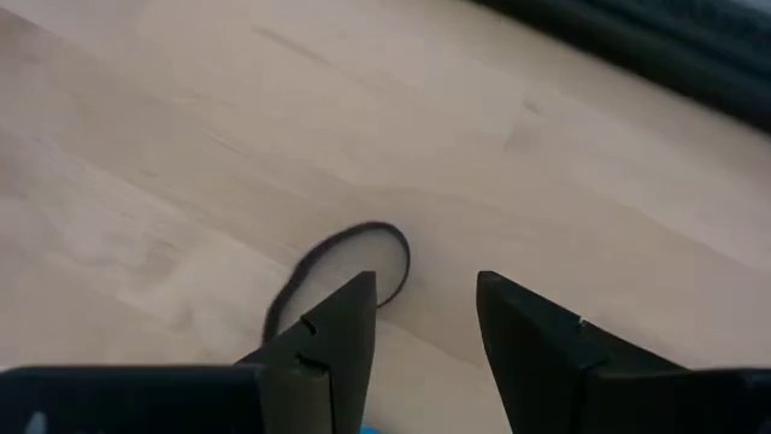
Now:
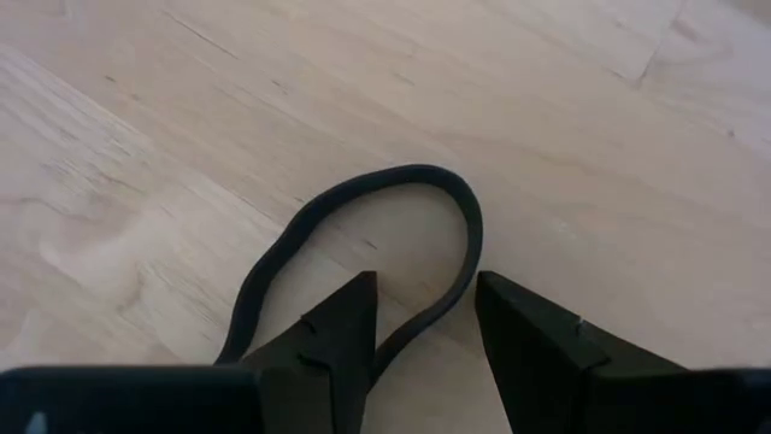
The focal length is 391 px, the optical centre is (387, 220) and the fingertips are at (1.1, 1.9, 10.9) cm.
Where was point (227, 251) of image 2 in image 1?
[249, 286]
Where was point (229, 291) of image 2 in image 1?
[258, 315]
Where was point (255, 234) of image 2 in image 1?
[268, 274]
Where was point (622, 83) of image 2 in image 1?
[499, 146]
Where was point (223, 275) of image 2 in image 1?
[251, 304]
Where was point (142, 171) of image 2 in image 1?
[181, 235]
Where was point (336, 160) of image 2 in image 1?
[321, 219]
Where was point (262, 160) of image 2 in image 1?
[267, 222]
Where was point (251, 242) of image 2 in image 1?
[266, 280]
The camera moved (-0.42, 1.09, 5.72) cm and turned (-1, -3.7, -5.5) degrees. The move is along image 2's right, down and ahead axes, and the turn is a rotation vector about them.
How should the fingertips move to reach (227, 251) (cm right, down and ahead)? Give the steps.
Same point in image 1: (249, 286)
Lens distortion: small
Corrected for the turn = (249, 286) rotated by (1, 3.7, 5.5) degrees = (272, 266)
Parallax in x = 272 − 227 = 45 px
Pixels from centre = 272 − 387 = -115 px
Depth = (focal length × move right − pixels from centre × move ahead) ÷ parallax = (391 × (-0.42) − (-115) × 5.72) ÷ 45 = (-164.22 − (-657.8)) ÷ 45 = 493.58 ÷ 45 = 11.0 cm
Right of the camera = (x − centre x) × depth ÷ focal length = (227 − 387) × 11.0 ÷ 391 = -4.5 cm
Down from the camera = (y − centre y) × depth ÷ focal length = (251 − 220) × 11.0 ÷ 391 = 0.9 cm
From the fingertips = (right, down, depth) − fingertips = (-4.5, 0.9, 11.0) − (1.1, 1.9, 10.9) = (-5.6, -1.0, 0.1) cm
Would closing now pinch that exact spot? no
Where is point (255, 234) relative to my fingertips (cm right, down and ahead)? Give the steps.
Same point in image 1: (268, 274)
Lens distortion: small
Corrected for the turn = (268, 274) rotated by (1, 3.7, 5.5) degrees = (291, 256)
Parallax in x = 291 − 255 = 36 px
Pixels from centre = 291 − 387 = -96 px
Depth = (focal length × move right − pixels from centre × move ahead) ÷ parallax = (391 × (-0.42) − (-96) × 5.72) ÷ 36 = (-164.22 − (-549.12)) ÷ 36 = 384.9 ÷ 36 = 10.7 cm
Right of the camera = (x − centre x) × depth ÷ focal length = (255 − 387) × 10.7 ÷ 391 = -3.6 cm
Down from the camera = (y − centre y) × depth ÷ focal length = (234 − 220) × 10.7 ÷ 391 = 0.4 cm
From the fingertips = (right, down, depth) − fingertips = (-3.6, 0.4, 10.7) − (1.1, 1.9, 10.9) = (-4.7, -1.5, -0.2) cm
Would closing now pinch that exact spot? maybe
